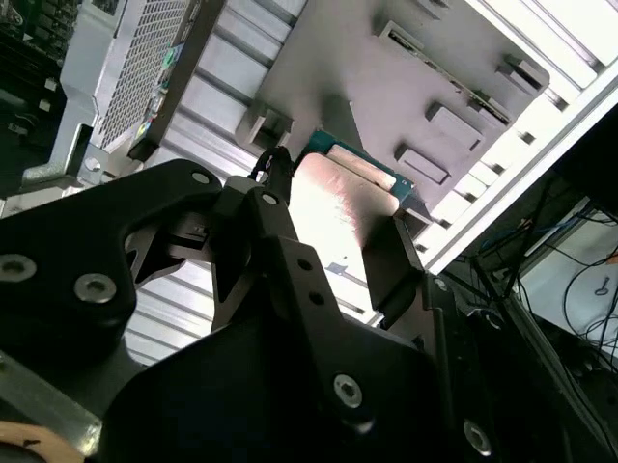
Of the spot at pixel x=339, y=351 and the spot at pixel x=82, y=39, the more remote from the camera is the spot at pixel x=82, y=39.
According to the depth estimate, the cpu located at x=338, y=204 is 14.8 centimeters from the camera.
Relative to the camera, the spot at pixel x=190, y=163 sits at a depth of 11.3 centimeters.
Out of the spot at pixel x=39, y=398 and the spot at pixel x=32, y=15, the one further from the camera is the spot at pixel x=32, y=15.
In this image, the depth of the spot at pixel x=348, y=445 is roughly 6.1 centimeters.
